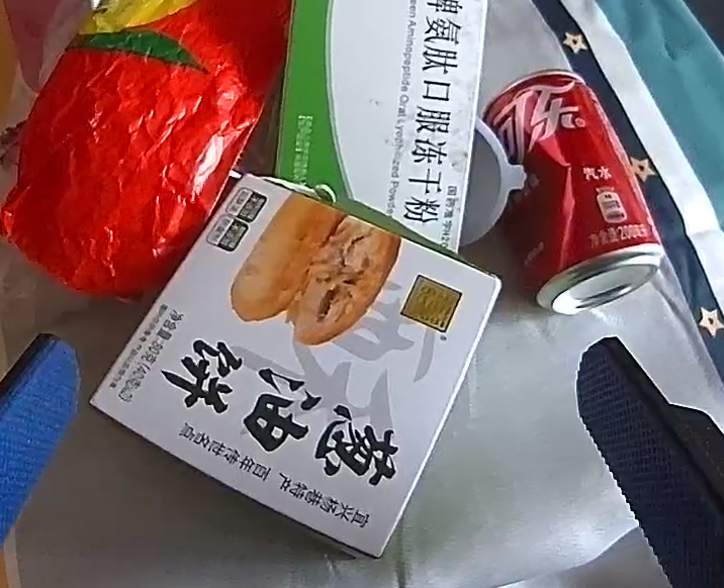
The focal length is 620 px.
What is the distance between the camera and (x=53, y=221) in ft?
0.63

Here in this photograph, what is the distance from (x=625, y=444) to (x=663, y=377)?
187 mm

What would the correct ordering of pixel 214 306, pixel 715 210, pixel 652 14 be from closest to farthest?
pixel 214 306, pixel 715 210, pixel 652 14

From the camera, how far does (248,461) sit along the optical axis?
17.0 cm

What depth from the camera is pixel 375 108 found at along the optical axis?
0.21m

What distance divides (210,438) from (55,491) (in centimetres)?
9.2

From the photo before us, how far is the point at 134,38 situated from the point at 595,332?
8.90 inches

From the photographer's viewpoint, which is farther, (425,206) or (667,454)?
(425,206)

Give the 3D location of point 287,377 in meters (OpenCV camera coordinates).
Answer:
(-0.021, 0.025, 0.181)

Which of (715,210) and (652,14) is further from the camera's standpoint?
(652,14)

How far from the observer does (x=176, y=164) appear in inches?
7.73

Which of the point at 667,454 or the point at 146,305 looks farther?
the point at 146,305

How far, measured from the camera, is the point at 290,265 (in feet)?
0.64

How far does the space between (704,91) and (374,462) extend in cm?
31.6

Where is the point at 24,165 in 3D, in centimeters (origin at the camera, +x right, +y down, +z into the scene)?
(-12.1, -4.2, 19.7)

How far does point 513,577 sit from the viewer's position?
0.22 metres

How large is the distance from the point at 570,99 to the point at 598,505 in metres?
0.17

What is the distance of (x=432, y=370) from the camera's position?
18.5 centimetres

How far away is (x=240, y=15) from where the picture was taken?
216mm

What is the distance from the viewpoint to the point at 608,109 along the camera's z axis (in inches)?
12.55

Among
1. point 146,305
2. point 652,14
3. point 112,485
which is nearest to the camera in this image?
point 112,485

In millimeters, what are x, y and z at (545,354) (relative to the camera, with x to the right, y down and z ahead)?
(79, 28, 260)

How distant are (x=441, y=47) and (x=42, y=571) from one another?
24.8cm
